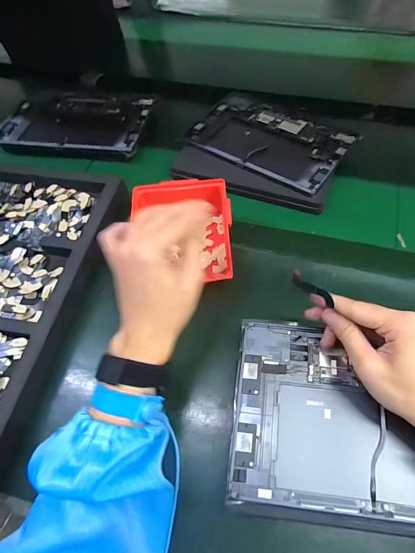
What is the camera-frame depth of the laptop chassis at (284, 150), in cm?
55.4
